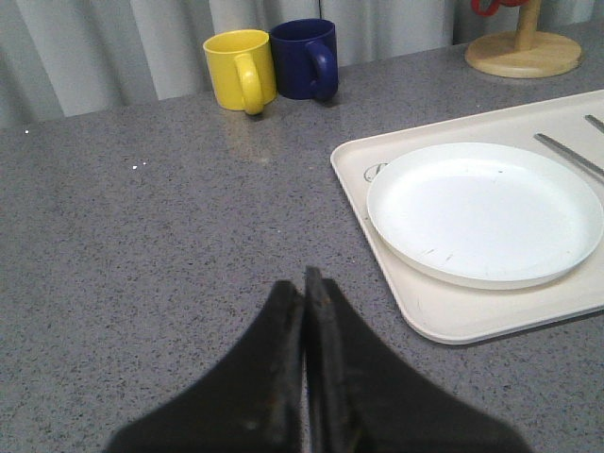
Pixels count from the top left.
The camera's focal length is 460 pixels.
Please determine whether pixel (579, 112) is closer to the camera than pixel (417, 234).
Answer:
no
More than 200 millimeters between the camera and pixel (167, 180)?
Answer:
yes
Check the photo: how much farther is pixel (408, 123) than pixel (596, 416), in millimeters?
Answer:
288 millimeters
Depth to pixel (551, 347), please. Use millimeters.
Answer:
303 millimeters
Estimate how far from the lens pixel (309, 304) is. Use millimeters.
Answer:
111 millimeters
